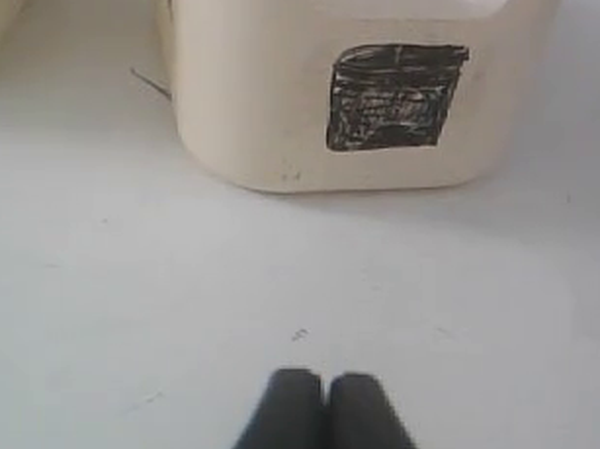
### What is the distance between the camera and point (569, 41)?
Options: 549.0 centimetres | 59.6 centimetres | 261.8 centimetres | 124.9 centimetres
59.6 centimetres

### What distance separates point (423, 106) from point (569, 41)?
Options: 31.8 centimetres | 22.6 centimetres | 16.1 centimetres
22.6 centimetres

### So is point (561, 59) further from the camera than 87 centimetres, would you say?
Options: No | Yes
No

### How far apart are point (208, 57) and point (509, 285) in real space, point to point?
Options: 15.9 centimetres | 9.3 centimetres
15.9 centimetres

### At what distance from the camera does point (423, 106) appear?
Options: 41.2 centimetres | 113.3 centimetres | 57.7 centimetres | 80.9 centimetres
41.2 centimetres

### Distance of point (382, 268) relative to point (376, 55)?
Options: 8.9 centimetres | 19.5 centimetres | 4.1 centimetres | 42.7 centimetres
8.9 centimetres

